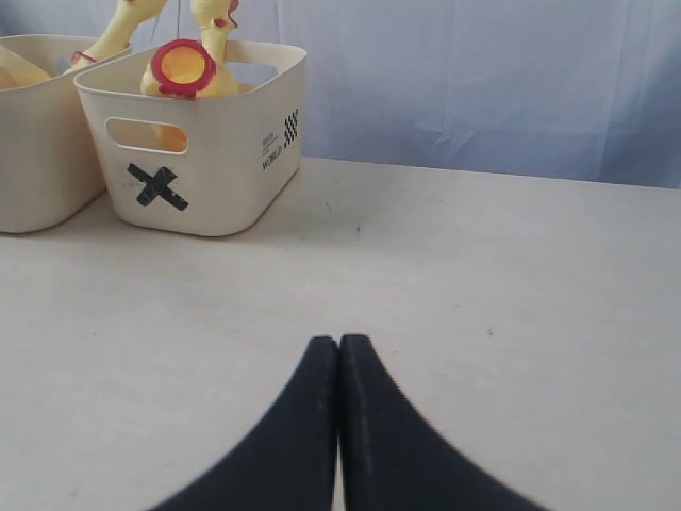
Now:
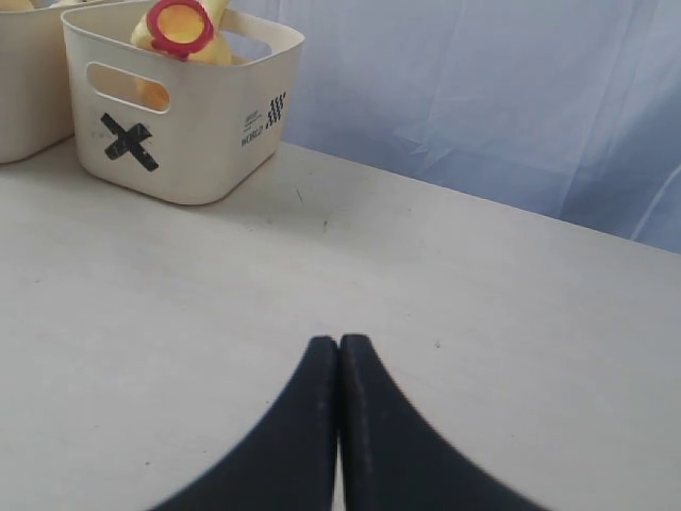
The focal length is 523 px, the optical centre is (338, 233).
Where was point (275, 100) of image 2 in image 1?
[288, 119]
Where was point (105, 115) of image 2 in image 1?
[131, 165]
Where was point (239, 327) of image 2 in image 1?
[289, 346]
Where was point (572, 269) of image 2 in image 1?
[621, 230]
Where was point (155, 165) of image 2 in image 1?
[185, 204]
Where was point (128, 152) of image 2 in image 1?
[158, 196]
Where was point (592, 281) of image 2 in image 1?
[643, 239]
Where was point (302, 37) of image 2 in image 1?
[304, 52]
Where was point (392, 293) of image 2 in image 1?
[435, 287]
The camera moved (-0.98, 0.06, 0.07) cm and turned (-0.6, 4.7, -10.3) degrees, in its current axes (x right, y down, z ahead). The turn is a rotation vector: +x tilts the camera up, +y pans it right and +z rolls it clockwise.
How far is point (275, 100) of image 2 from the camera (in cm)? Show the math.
In image 1: (288, 119)
Lens distortion: small
With the camera's turn undone = (288, 119) rotated by (0.6, -4.7, 10.3) degrees = (266, 101)
Parallax in x = 266 - 275 = -9 px, too small to triangulate
Depth ≈ 57.0 cm
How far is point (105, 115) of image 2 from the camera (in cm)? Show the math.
In image 1: (131, 165)
Lens distortion: small
With the camera's turn undone = (131, 165) rotated by (0.6, -4.7, 10.3) degrees = (96, 116)
Parallax in x = 96 - 105 = -9 px, too small to triangulate
Depth ≈ 46.8 cm
